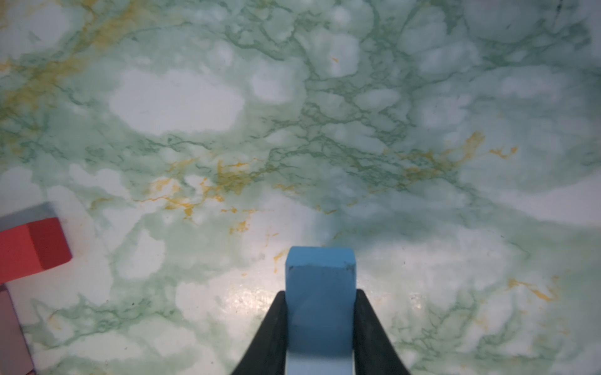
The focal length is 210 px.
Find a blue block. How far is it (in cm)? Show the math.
Position in the image: (320, 268)
Edges: (286, 301), (354, 301)
Apparent size = 354 - 286 = 68 px
Real size ≈ 2.5 cm
Depth = focal length * real size / apparent size = 210 * 2.5 / 68 = 7.7 cm
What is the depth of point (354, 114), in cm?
12.1
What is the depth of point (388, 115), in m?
0.119
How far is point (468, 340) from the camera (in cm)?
12.7
